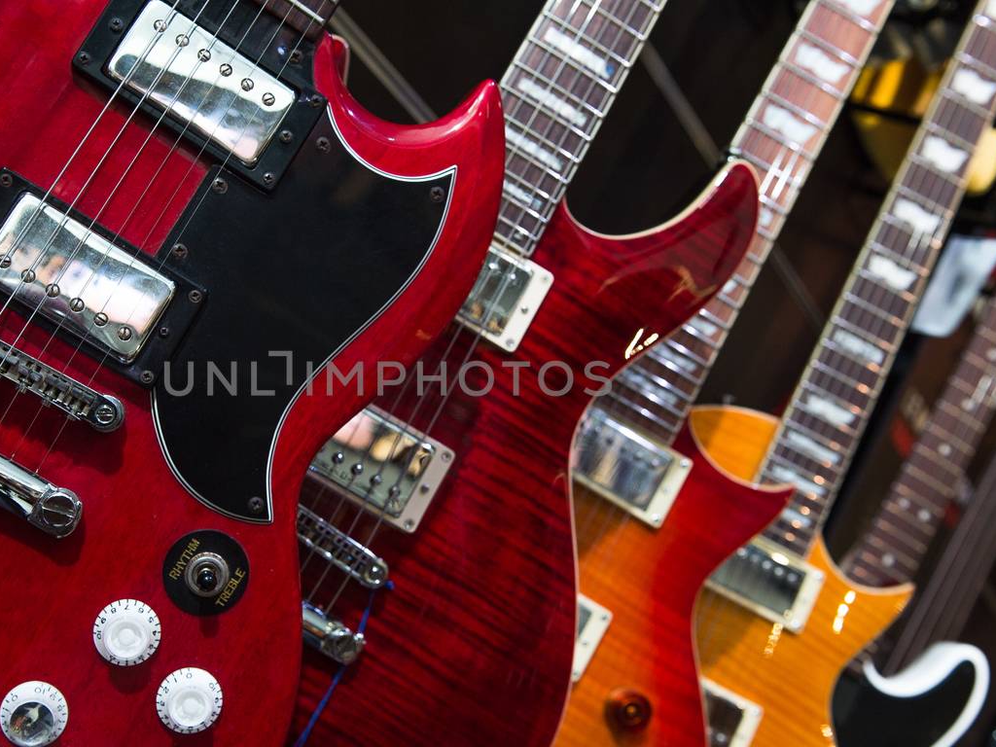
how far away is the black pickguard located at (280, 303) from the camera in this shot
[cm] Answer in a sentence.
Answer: The camera sees the black pickguard located at (280, 303) at a depth of 62.2 cm.
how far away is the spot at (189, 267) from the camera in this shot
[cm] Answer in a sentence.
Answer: The camera sees the spot at (189, 267) at a depth of 61.4 cm.
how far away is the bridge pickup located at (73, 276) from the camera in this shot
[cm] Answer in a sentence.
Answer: The camera sees the bridge pickup located at (73, 276) at a depth of 60.1 cm.
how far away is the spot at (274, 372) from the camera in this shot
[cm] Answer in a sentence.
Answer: The camera sees the spot at (274, 372) at a depth of 62.0 cm.
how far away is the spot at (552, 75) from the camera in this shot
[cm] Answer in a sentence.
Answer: The camera sees the spot at (552, 75) at a depth of 80.0 cm.
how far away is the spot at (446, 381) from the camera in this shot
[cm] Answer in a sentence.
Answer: The camera sees the spot at (446, 381) at a depth of 74.3 cm.
